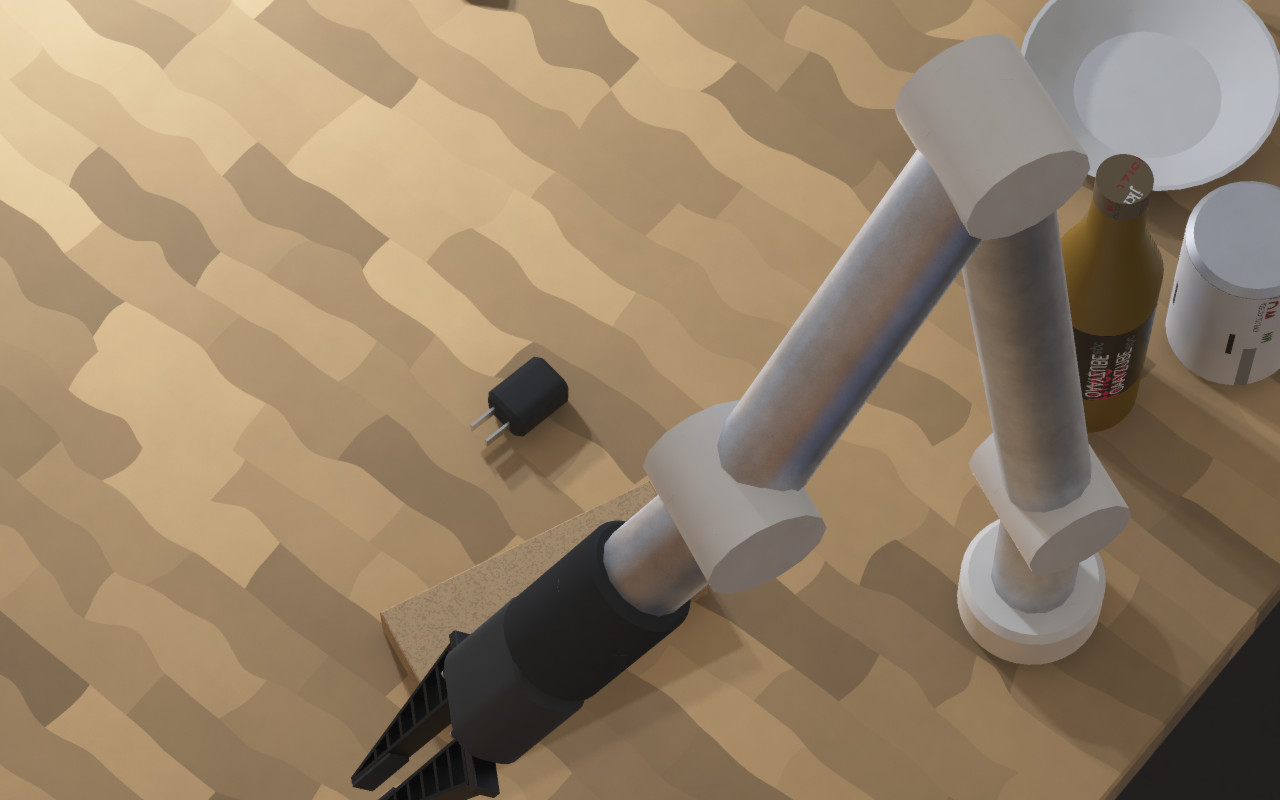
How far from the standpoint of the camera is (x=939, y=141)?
5.789 feet

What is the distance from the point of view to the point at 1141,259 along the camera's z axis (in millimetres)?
2189

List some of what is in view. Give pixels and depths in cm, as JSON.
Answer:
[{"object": "can", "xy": [1229, 286], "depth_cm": 224.9}, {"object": "plate", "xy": [1160, 82], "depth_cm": 243.1}]

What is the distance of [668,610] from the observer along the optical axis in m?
1.917

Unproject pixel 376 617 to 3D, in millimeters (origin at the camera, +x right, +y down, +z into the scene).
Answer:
(-145, 120, 2281)

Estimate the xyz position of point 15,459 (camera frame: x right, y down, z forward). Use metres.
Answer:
(-0.350, 0.033, 2.327)

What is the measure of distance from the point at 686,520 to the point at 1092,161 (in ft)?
1.997

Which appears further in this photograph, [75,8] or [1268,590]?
[75,8]

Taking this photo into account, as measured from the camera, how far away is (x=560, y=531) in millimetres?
2278

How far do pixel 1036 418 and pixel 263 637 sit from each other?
0.494m

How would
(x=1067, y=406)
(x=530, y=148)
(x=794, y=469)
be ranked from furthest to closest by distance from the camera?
(x=530, y=148) > (x=1067, y=406) > (x=794, y=469)

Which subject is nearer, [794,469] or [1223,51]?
[794,469]

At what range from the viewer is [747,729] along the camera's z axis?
88.55 inches

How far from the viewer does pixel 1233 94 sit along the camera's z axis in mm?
2423

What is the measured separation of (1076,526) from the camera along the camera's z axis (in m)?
2.125

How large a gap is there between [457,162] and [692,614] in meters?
0.319

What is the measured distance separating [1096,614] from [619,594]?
0.426 metres

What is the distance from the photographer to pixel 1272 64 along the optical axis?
241.4cm
